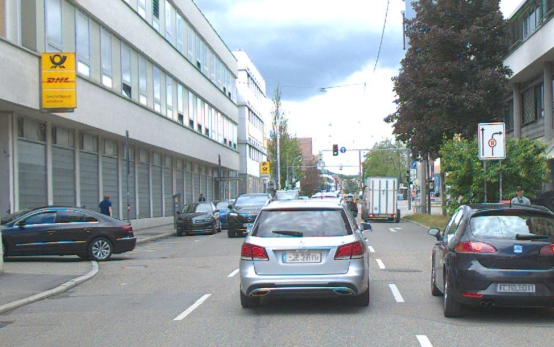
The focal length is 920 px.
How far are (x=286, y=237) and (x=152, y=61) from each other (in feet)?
115

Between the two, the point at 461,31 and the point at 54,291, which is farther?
the point at 461,31

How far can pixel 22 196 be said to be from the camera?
2984 centimetres

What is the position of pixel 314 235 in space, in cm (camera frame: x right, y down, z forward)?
(49, 78, 1204)

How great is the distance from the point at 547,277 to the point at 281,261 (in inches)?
183

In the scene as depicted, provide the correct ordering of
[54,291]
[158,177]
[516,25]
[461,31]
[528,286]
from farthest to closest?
[158,177] → [516,25] → [461,31] → [54,291] → [528,286]

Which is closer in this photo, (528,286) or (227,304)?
(528,286)

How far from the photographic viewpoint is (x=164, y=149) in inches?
1931

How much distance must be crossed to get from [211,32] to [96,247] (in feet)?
141

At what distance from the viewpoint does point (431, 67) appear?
38.6 metres

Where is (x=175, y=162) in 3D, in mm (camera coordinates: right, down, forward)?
(-6084, -629, 56505)

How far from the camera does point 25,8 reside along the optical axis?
96.5 ft

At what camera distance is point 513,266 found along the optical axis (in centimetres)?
1091

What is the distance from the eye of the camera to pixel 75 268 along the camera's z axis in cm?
2256

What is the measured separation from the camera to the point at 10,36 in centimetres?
2916

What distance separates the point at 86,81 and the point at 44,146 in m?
2.95

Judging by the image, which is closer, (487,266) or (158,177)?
(487,266)

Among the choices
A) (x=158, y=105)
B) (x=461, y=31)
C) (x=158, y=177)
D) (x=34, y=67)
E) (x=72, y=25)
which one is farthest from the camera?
(x=158, y=177)

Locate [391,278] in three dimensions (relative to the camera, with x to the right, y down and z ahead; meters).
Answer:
(2.13, 1.86, 16.95)

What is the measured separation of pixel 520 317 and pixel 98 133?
28505 mm

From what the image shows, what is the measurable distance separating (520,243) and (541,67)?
34063 mm

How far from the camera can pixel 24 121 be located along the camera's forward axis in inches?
1198

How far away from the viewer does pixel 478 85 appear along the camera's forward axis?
123 ft
